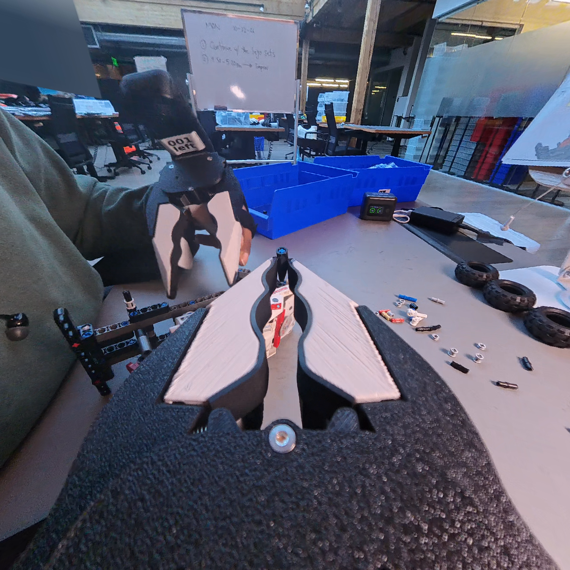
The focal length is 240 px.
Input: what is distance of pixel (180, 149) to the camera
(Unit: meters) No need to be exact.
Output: 0.26
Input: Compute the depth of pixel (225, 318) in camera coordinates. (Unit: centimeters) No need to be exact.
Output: 9
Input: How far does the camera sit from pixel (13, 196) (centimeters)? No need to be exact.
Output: 25
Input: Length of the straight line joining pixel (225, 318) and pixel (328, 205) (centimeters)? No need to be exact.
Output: 54
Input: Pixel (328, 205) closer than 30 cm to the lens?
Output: no
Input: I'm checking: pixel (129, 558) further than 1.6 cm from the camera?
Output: yes
